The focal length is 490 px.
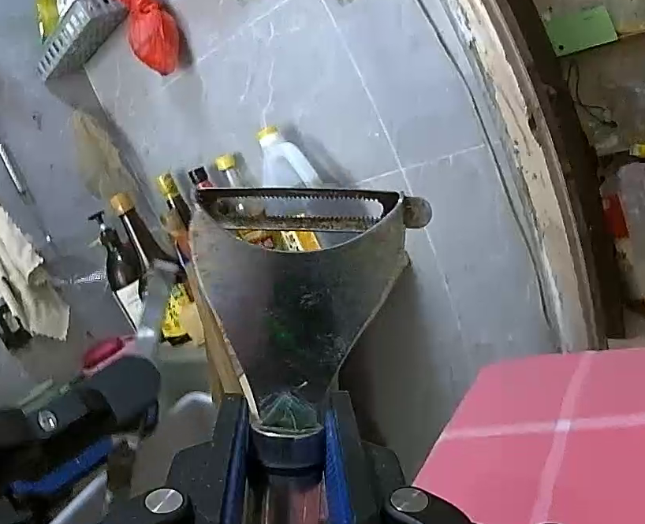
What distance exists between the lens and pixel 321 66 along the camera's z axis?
66.9 cm

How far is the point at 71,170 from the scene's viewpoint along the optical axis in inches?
34.70

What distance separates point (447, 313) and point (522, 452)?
483 mm

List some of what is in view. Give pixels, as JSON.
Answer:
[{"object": "steel Y-shaped peeler", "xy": [296, 290]}]

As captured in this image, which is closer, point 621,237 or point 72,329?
point 72,329

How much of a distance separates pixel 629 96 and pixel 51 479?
1.93 m

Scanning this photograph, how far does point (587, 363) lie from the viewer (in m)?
0.33

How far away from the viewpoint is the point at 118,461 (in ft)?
0.47

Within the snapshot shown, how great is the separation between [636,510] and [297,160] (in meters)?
0.59

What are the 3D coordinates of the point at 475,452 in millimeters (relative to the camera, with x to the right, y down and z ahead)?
(106, 127, 301)

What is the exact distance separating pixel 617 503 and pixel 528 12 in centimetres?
135.6

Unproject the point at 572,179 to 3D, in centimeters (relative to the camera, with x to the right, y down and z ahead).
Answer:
(38.7, -13.0, 67.5)

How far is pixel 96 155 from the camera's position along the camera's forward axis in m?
0.91

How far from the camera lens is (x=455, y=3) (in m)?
0.55

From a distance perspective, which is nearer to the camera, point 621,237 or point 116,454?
point 116,454

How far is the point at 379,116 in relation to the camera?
2.173ft

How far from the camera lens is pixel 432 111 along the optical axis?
62.1 cm

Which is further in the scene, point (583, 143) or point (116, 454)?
point (583, 143)
